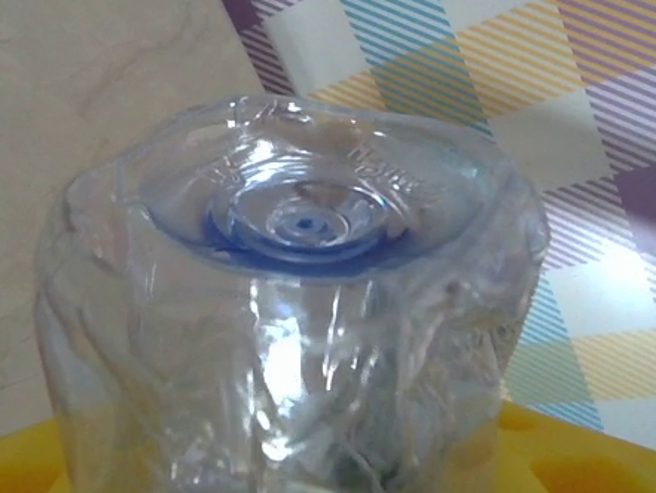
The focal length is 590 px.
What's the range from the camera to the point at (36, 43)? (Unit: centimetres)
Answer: 33.3 cm
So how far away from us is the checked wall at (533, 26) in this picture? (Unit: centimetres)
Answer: 50.8 cm
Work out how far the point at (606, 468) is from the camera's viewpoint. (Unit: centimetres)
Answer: 7.4 cm
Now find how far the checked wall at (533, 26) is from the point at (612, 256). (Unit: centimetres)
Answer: 24.0 cm
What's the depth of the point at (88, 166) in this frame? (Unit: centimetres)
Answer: 35.0 cm
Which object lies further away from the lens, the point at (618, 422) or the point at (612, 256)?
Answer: the point at (618, 422)
